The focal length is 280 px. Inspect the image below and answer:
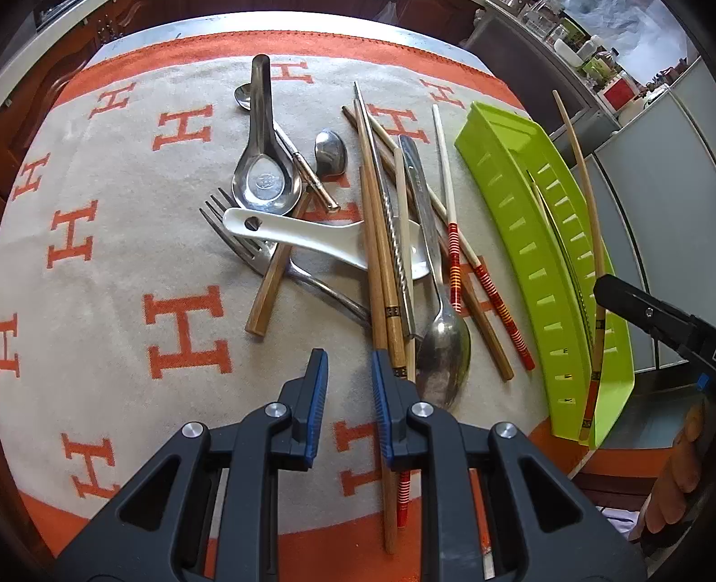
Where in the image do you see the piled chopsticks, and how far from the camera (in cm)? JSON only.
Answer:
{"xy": [379, 250], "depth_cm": 14.6}

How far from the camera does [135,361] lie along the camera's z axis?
10.7cm

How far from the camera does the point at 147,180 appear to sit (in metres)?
0.130

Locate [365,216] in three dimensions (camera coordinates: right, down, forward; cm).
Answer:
(0.4, -4.2, 15.3)

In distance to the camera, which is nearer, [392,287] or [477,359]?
[392,287]

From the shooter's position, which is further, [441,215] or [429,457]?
[441,215]

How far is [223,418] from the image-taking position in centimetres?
11.5

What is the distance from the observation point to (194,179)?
0.141m

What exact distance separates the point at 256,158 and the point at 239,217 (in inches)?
2.77

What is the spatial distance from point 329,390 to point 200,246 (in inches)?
4.04

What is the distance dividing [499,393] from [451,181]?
15.7 centimetres

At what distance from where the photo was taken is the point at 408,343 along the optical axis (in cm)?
14.0

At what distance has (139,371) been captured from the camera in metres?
0.106

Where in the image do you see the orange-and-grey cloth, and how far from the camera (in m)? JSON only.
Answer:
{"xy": [132, 223], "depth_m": 0.122}

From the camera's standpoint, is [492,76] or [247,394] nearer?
[247,394]

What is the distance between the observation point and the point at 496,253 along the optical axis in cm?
19.5

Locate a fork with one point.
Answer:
(241, 241)

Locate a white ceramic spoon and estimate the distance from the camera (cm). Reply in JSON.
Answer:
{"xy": [313, 237], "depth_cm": 13.5}

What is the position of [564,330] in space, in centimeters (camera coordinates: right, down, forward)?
(14.7, 3.0, 15.6)

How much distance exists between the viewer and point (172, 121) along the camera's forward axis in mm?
145

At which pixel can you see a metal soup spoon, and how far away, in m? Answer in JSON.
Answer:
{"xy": [263, 178], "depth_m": 0.154}

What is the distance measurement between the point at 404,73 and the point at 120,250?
31.6cm
